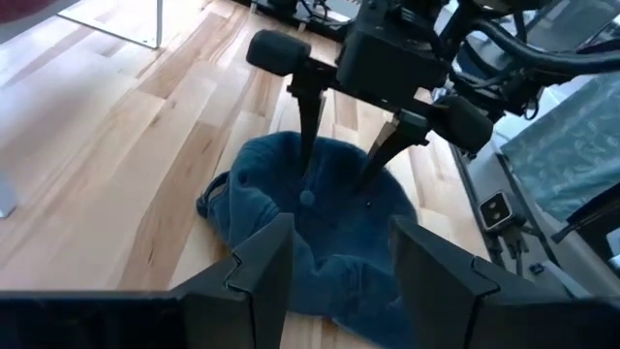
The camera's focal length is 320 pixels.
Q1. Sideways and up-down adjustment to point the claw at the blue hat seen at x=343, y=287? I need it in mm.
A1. Needs 14 mm to the right and 110 mm down to point at the blue hat.

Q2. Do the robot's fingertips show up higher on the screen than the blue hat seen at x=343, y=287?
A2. Yes.

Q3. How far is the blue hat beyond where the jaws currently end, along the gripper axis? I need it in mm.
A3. Still 107 mm.

